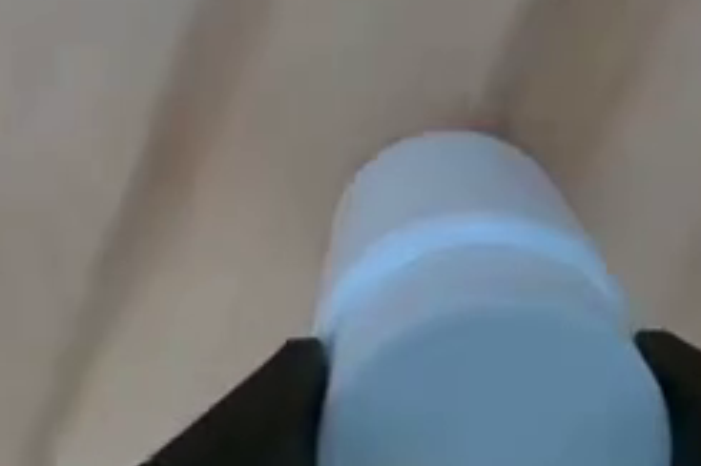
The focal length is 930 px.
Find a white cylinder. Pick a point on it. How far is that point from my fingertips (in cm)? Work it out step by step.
Where the fingertips would meet: pixel (471, 365), depth ≈ 11.0 cm
White cylinder: pixel (496, 421), depth ≈ 9.0 cm
Ahead = object depth - fingertip depth = 9.0 - 11.0 = -2.0 cm
Right of the fingertips ≈ 0.1 cm
Down from the fingertips ≈ 0.2 cm
Total distance = √(ahead² + right² + down²) = √((-2.0)² + 0.1² + 0.2²) = 2.0 cm
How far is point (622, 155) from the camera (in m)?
0.158
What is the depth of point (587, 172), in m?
0.159
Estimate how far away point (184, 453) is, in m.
0.076
